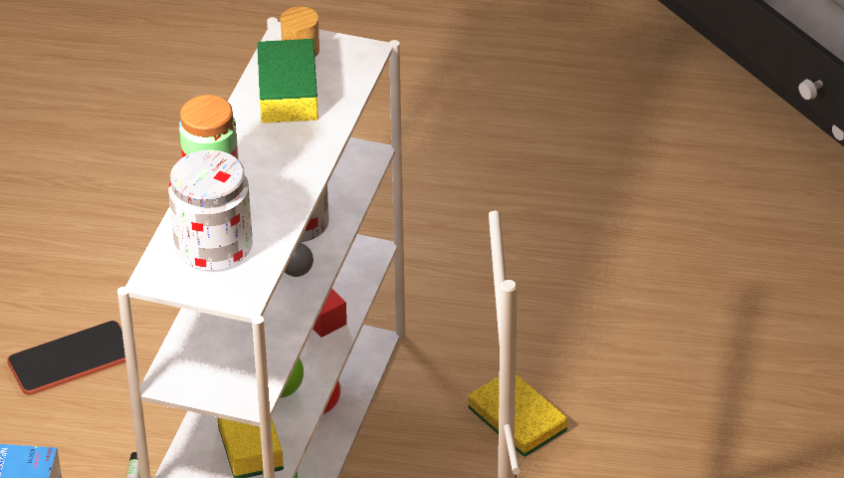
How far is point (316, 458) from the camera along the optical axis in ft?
11.011

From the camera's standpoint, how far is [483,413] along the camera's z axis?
11.149 ft

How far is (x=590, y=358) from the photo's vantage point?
3.487 metres

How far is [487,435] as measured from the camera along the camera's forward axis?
3.391 meters

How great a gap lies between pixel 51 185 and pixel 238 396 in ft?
2.778

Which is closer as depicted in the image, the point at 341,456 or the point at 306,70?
the point at 306,70

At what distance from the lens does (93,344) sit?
137.95 inches

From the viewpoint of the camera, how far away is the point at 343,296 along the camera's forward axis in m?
3.336

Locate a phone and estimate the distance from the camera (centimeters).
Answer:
(68,358), 348.6 centimeters

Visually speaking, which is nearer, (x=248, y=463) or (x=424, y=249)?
(x=248, y=463)

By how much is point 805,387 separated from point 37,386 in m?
0.977

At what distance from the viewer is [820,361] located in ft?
11.412

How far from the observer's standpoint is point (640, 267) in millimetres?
3610

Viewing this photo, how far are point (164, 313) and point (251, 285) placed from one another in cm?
68.5

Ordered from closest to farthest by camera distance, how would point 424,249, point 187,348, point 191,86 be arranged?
point 187,348, point 424,249, point 191,86

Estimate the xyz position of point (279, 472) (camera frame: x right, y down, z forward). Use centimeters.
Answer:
(-16.5, 26.9, 312.5)

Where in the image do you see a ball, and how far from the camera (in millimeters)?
(300, 261), 3103 millimeters

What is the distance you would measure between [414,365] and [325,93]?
499 millimetres

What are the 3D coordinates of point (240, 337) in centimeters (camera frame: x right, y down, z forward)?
(-20.5, 11.1, 306.0)
